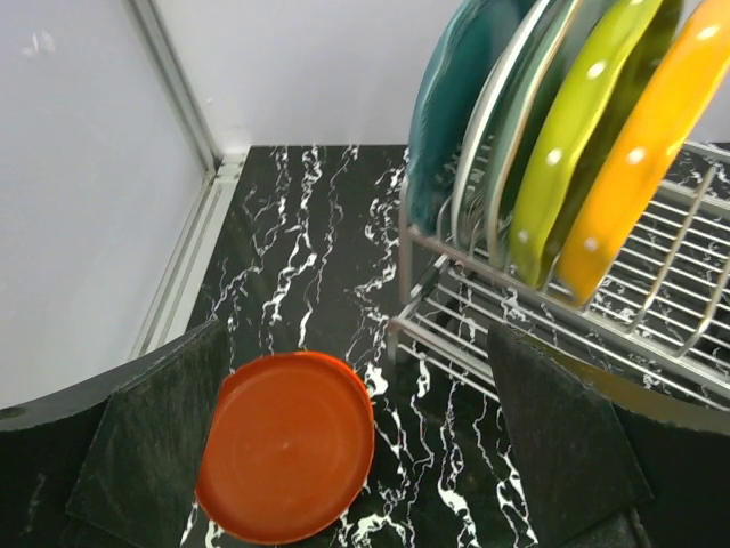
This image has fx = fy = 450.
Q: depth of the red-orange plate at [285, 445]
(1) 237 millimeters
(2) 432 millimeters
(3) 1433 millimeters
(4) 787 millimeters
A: (2)
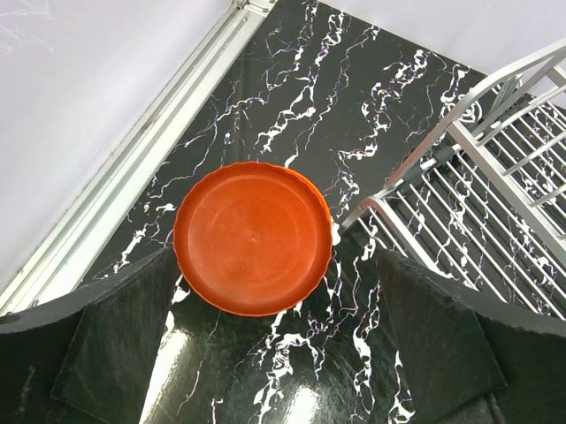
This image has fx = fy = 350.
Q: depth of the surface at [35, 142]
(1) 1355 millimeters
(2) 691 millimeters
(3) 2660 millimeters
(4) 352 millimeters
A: (4)
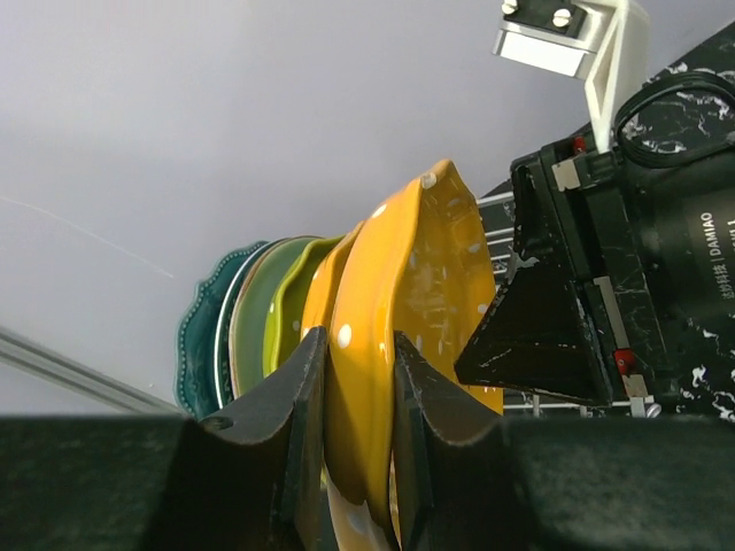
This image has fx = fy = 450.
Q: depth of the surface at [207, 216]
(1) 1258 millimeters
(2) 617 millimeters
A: (2)
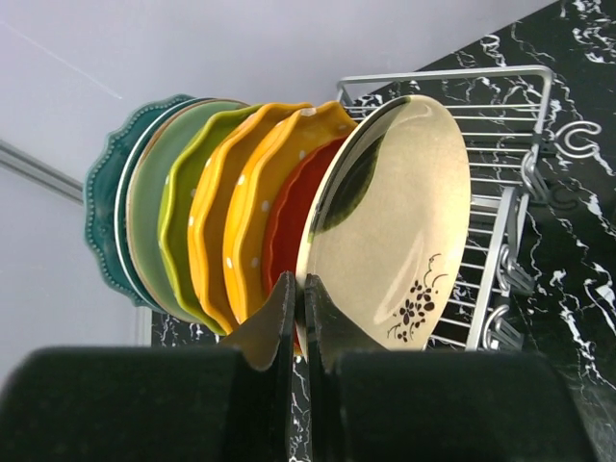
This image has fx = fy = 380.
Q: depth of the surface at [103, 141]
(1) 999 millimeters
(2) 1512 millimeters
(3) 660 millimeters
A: (3)
